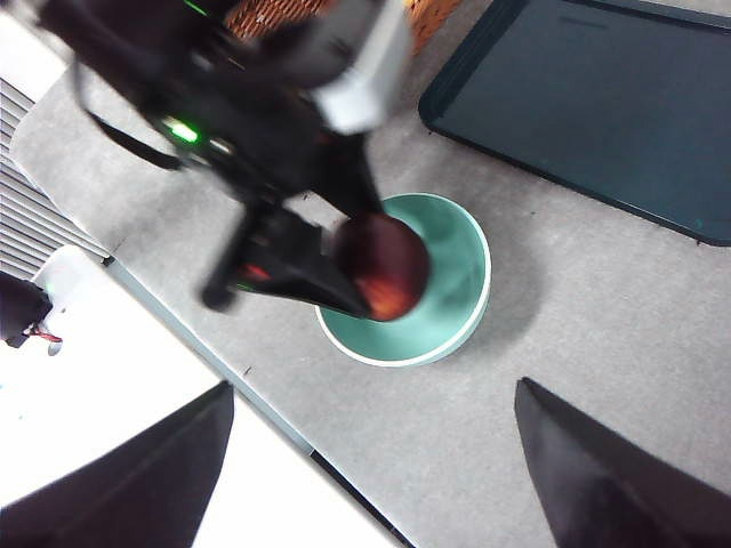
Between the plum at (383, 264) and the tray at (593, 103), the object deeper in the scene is the tray.
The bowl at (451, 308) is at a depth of 34.9cm.
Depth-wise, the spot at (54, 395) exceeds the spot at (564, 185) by 10.9cm.
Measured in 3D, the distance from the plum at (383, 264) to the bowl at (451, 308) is 9.9cm.
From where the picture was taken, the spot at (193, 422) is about 9.9cm away.
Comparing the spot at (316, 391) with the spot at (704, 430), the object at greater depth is the spot at (316, 391).
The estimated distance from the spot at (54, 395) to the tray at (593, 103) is 52.1cm.
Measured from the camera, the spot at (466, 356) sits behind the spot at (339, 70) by 17.4cm.
